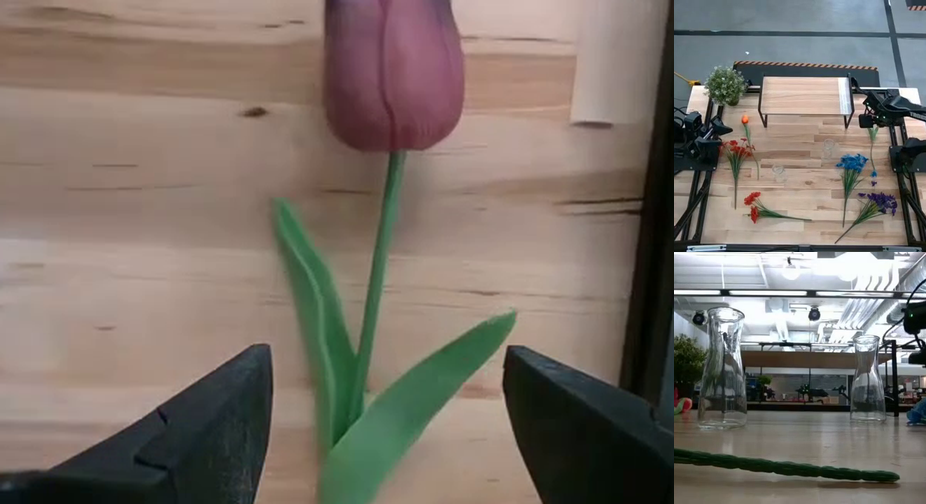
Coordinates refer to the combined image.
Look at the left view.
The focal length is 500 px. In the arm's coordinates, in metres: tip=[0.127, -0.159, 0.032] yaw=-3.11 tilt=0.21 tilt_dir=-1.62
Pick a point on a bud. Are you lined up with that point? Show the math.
Bud: pixel (392, 69)
Where the gripper would land: (381, 315)
Offset right in the picture ≈ -0.001 m
Offset up in the picture ≈ 0.065 m
Picture right, in the arm's axes = (cos(yaw), sin(yaw)) = (cos(-3.11), sin(-3.11)) = (-1.000, -0.032)
Picture up, in the arm's axes = (-sin(yaw), cos(yaw)) = (0.032, -1.000)
Move = offset right × picture right + offset up × picture up = -0.001 × (-1.000, -0.032) + 0.065 × (0.032, -1.000) = (0.003, -0.065) m
New position = tip + move = (0.127, -0.159) + (0.003, -0.065) = (0.130, -0.224) m
Length of the move = √(0.003² + (-0.065)²) = 0.065 m
Lined up (within 0.02 m)? 0.065 ≥ 0.02, so no
